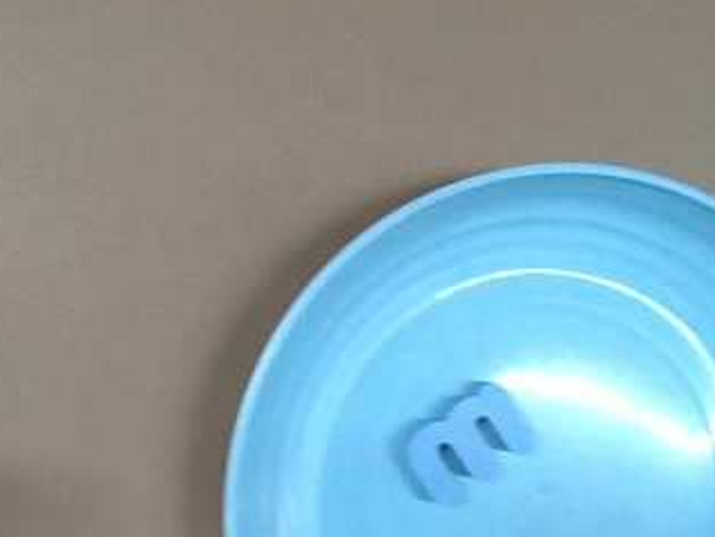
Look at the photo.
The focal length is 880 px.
From where the picture was taken, the surface at (382, 75) is about 27.7 cm away.
The 3D distance between the surface at (560, 432) and the surface at (131, 262) comes to 14.1 cm.
The distance between the lens and the surface at (208, 12) is 27.0 cm.
The straight-line distance between the surface at (445, 456) and the surface at (382, 75) is 11.9 cm.
Relative to the camera, the surface at (131, 262) sits at a depth of 26.1 cm.
The estimated depth of the surface at (560, 432) from the camera is 27.3 cm.
The surface at (445, 456) appears at a camera distance of 26.5 cm.
